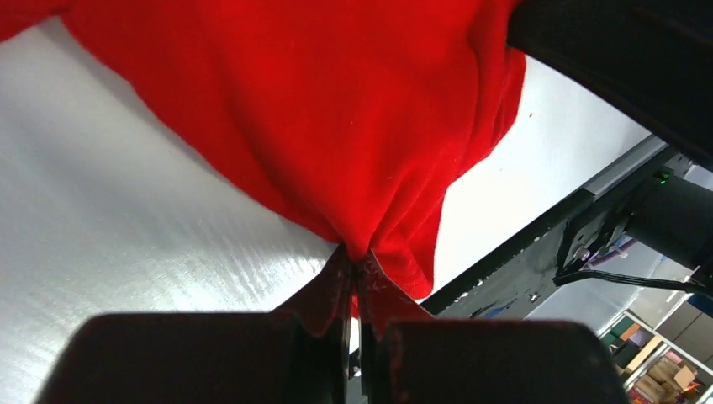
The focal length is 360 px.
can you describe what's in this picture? a dark two-fingered gripper is pinching some red fabric over a pale surface, with black equipment and a cluttered shelf off to the right.
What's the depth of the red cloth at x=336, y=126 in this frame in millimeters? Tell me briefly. Close to 113 mm.
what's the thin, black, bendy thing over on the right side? a cable
